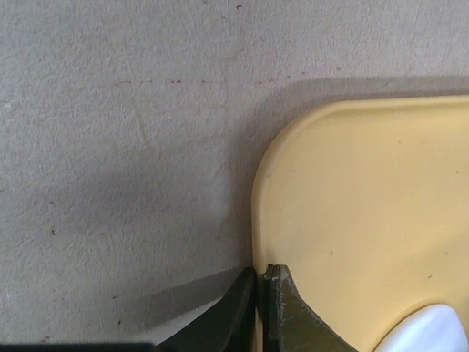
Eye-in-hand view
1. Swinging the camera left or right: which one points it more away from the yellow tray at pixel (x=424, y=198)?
left
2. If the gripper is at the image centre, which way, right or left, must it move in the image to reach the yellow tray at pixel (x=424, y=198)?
right
